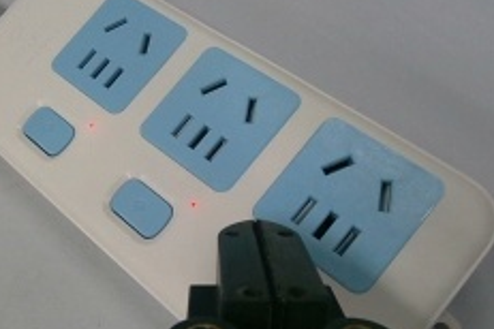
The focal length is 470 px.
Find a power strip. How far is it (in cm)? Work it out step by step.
Pixel: (174, 142)
Edges: (153, 294), (283, 70)
Size in pixels = √((283 − 153)² + (294 − 70)²) = 259 px
Real size ≈ 7.0 cm
Depth = focal length × real size ÷ size in pixels = 470 × 7.0 ÷ 259 = 12.7 cm
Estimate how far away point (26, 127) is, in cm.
14.4
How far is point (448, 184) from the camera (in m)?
0.109
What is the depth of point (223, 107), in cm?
12.8
